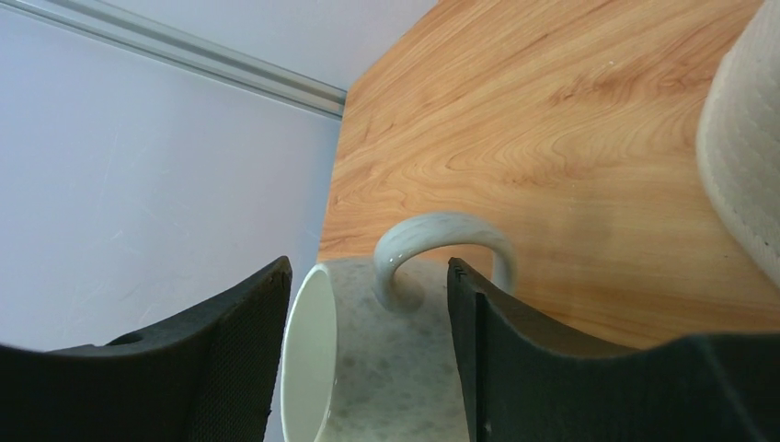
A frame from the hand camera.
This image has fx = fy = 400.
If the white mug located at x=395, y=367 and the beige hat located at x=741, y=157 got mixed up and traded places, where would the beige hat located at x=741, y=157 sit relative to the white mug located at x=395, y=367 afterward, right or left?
left

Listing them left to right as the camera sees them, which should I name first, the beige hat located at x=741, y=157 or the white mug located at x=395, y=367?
the white mug

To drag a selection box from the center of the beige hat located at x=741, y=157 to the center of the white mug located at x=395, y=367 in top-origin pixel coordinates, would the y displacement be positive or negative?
positive

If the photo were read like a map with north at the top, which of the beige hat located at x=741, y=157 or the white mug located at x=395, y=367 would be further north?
the beige hat

